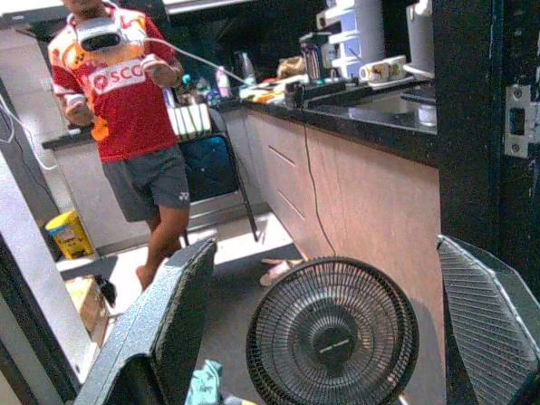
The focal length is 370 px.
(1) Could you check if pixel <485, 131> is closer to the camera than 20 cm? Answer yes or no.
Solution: no
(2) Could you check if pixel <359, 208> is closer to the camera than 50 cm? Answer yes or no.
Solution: no
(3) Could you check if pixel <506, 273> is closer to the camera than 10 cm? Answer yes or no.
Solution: yes
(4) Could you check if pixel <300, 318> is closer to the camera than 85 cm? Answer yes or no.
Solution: yes
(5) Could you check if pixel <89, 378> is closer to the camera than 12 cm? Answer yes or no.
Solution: yes
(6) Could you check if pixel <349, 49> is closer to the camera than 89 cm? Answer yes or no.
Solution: no
